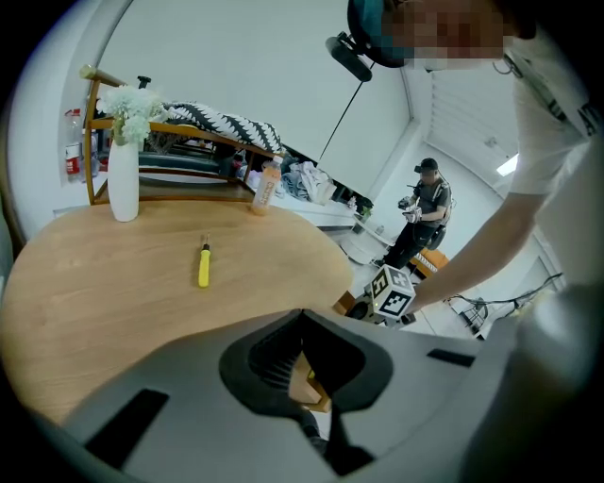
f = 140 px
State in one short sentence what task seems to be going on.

Someone seems to be using hand-held grippers to handle objects at a table.

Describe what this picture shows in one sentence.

A fisheye view past a gripper shows a round wooden table holding a white vase of pale flowers, a bottle and a yellow-handled tool, with two people in caps in the room.

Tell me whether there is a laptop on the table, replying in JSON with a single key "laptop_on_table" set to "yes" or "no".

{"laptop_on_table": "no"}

distance the yellow screwdriver at <204, 264> and the orange bottle at <266, 186>
I need it in centimeters. Number only.

32.8

